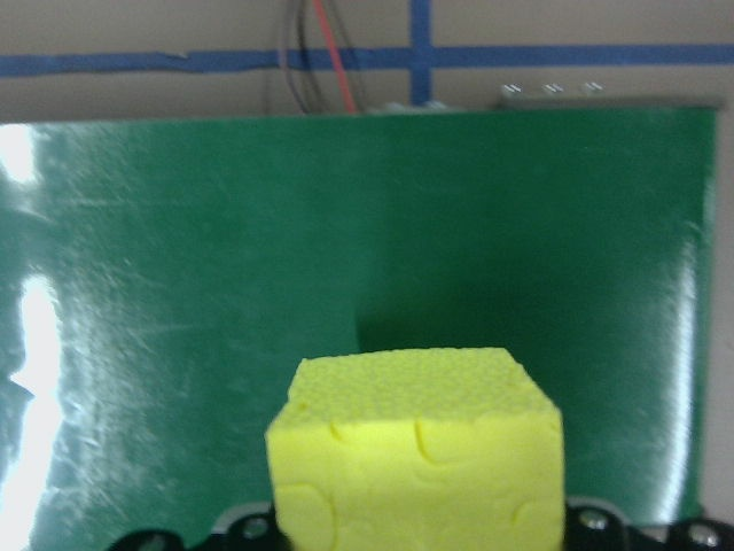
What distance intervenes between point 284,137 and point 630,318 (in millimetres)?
136

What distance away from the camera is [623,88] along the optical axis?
0.817ft

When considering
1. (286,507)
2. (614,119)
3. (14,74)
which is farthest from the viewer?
(14,74)

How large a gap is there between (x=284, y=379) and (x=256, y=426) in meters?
0.020

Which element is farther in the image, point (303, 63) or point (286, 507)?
point (303, 63)

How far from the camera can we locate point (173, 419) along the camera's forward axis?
7.45 inches

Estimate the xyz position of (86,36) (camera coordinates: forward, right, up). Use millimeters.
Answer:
(239, -129, 108)

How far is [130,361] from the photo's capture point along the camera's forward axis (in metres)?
0.187

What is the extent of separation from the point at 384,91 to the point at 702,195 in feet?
0.453

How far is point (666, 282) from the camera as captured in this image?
0.187m

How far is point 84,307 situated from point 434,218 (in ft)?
0.411

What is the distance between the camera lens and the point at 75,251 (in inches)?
7.17

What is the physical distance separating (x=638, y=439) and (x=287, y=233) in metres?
0.147

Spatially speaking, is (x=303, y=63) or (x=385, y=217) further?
(x=303, y=63)

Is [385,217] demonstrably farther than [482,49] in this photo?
No

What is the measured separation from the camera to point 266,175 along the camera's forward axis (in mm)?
180

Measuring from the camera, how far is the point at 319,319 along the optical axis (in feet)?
0.612

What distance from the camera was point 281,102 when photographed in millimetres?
245

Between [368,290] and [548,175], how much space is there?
7.3cm

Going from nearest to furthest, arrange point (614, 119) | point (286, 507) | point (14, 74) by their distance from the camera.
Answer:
point (286, 507), point (614, 119), point (14, 74)

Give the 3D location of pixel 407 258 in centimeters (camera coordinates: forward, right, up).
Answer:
(18.4, 1.2, 0.5)

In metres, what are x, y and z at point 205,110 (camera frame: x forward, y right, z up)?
(0.244, -0.076, 0.075)

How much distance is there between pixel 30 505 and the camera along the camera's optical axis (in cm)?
18.9
